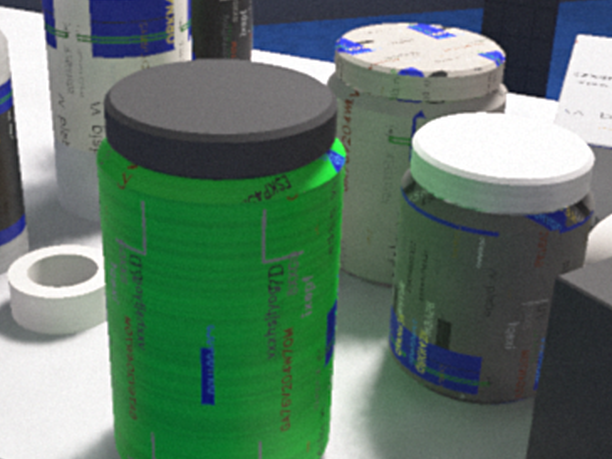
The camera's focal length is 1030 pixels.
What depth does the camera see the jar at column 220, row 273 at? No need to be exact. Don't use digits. Twelve inches
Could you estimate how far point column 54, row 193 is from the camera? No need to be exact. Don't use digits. Twenty-three inches
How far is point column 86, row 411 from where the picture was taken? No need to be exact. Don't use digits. Sixteen inches
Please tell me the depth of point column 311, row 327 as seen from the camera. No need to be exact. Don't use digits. Thirteen inches
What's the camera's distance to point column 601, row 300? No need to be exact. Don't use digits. Twelve inches
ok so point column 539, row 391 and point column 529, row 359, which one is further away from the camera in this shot Point column 529, row 359
